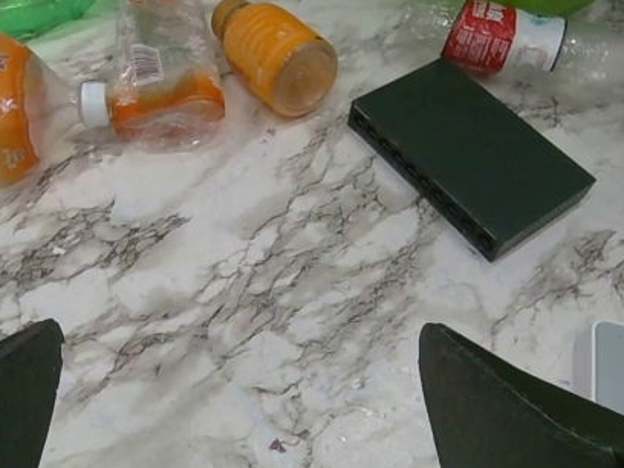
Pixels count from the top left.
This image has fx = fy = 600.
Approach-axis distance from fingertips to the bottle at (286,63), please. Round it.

About 31 centimeters.

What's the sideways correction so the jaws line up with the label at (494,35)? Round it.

From here, 18 centimeters right.

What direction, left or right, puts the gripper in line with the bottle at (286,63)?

From what I can see, right.

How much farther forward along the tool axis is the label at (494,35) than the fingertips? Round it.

Something like 35 centimeters.

